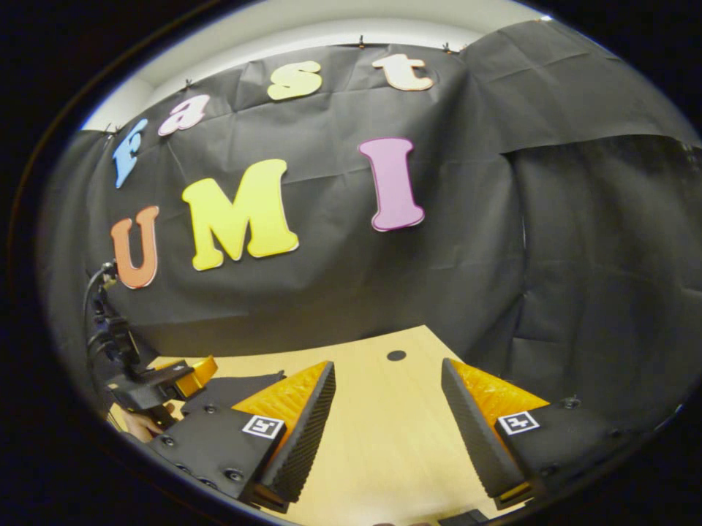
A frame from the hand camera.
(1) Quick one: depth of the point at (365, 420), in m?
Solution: 0.380
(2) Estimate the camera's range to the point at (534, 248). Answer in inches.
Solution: 24.0
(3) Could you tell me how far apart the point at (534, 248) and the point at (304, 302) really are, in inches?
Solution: 31.0
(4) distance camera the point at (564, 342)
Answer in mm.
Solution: 507
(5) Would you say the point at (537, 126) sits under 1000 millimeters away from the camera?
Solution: Yes.
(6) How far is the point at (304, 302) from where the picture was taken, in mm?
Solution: 710
